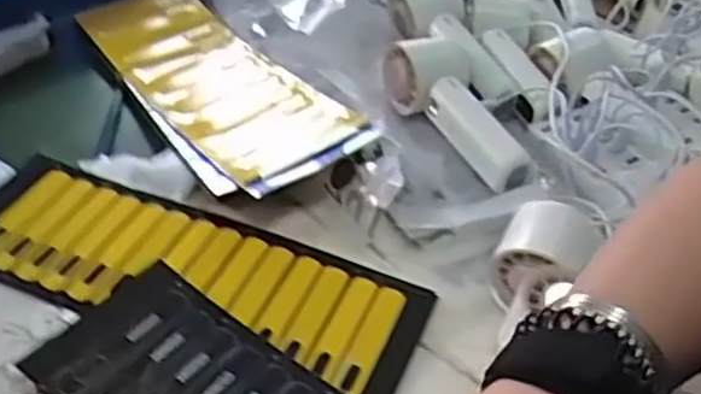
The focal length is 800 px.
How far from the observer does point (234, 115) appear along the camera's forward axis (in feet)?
2.04

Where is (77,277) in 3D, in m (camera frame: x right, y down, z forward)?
(-0.172, 0.051, 0.512)

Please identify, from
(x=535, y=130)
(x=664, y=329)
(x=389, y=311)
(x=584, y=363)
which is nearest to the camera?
(x=584, y=363)

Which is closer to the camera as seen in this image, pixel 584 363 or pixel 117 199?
pixel 584 363

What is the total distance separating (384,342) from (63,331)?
0.19m

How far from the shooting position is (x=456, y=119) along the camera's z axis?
0.62m

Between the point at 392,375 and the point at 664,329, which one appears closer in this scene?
the point at 664,329

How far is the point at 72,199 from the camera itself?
22.46 inches

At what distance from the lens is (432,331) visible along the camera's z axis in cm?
50.0

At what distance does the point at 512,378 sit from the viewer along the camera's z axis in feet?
1.03

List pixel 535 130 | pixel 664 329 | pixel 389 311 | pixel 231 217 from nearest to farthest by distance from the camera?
pixel 664 329
pixel 389 311
pixel 231 217
pixel 535 130

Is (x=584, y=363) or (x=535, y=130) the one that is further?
(x=535, y=130)

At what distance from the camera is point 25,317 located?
485 millimetres

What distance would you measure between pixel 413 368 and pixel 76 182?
0.907 feet

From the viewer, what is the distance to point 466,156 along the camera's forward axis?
2.006 feet

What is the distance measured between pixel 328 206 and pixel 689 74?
1.173ft

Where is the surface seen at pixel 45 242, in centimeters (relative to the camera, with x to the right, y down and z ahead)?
(-20.3, 3.1, 54.1)

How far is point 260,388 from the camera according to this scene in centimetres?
45.7

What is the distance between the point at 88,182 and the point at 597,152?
382 mm

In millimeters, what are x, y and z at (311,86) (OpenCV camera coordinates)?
(-31, -89, 650)

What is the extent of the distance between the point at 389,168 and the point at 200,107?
172 millimetres

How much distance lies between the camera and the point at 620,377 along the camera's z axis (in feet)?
1.01

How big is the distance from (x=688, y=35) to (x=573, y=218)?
280mm
